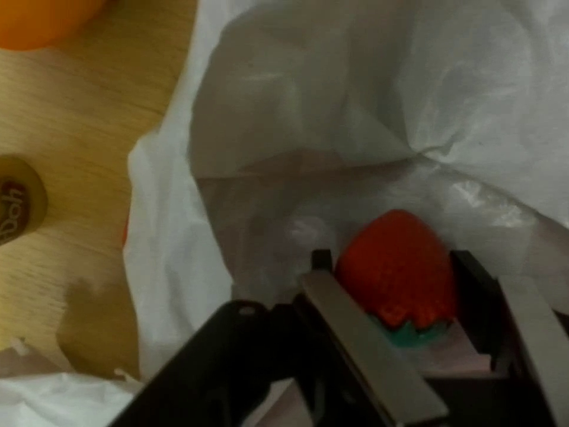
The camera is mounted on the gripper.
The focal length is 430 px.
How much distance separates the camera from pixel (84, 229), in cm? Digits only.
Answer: 20.8
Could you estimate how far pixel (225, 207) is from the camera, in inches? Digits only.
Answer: 7.3
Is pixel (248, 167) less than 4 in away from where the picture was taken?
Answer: Nope
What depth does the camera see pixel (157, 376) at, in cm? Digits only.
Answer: 9.1
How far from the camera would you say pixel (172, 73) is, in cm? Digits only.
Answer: 18.2
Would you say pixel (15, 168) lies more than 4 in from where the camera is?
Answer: Yep
